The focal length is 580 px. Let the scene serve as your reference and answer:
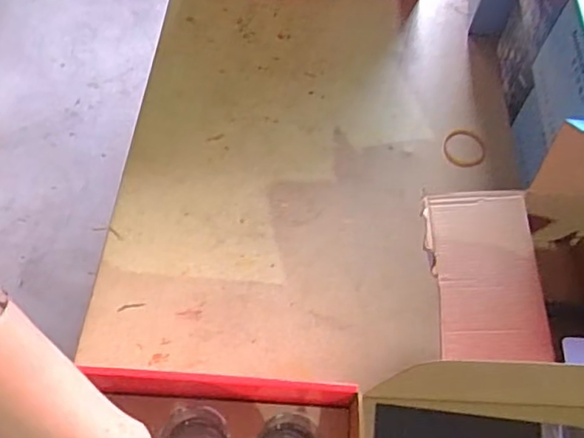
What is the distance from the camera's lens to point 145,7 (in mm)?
1856

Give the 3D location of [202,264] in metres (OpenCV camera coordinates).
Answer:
(-0.103, 0.053, 0.673)

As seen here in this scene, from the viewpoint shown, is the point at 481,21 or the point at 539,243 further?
the point at 481,21

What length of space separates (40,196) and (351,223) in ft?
3.587

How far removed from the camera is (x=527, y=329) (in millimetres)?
535

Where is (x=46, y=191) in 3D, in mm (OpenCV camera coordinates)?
(-644, -72, 1526)

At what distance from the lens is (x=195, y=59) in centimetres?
81.7

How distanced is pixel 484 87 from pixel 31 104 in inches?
50.97

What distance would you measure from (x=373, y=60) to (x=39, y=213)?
1.034 metres

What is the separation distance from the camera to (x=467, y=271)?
0.570 metres

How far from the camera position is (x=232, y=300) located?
0.652 metres

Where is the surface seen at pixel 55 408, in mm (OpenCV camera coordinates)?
(-144, 115, 355)

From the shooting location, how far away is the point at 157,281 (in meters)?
0.663

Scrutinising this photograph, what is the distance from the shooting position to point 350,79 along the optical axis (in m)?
0.810

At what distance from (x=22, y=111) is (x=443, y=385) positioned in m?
1.485

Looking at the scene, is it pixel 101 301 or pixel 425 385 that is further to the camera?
pixel 101 301

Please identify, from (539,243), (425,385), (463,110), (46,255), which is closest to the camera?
(425,385)

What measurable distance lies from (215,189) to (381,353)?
0.925ft

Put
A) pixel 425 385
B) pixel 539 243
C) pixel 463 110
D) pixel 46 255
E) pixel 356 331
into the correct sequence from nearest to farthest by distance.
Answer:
pixel 425 385 → pixel 356 331 → pixel 539 243 → pixel 463 110 → pixel 46 255

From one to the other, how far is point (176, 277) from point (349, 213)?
221 mm

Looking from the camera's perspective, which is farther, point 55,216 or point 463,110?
point 55,216

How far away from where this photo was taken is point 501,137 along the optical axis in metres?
0.757

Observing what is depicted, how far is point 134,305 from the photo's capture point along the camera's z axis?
0.647m
